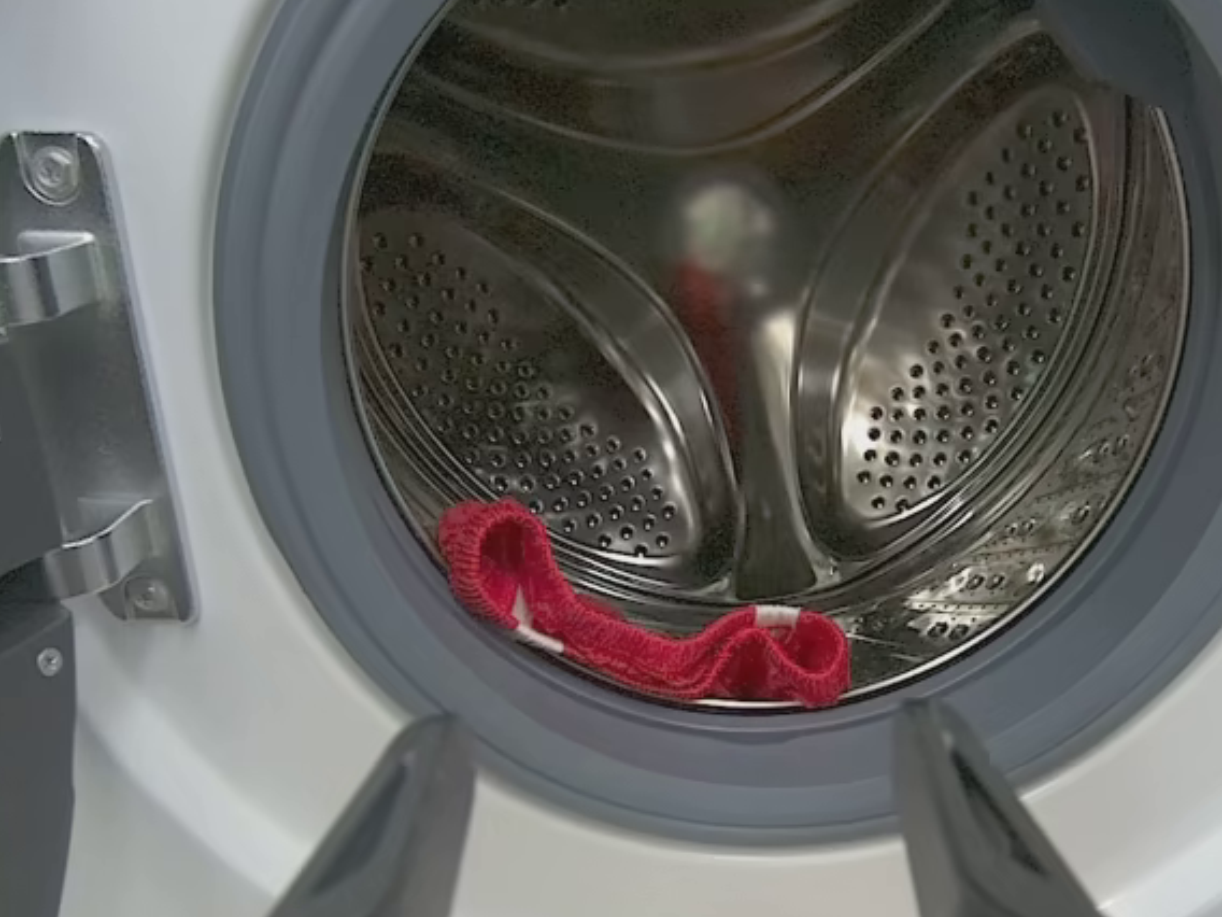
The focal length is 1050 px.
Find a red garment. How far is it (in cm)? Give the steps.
Position in the image: (766, 655)
Edge pixels: (439, 545), (842, 695)
Apparent span = sqrt((842 - 439)**2 + (695 - 545)**2) = 430 px
Real span ~ 15.9 cm
Distance from the camera = focal length * real span / apparent span = 1050 * 15.9 / 430 = 38.8 cm
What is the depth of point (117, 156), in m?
0.253
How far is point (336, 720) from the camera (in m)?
0.331
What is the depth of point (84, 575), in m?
0.270
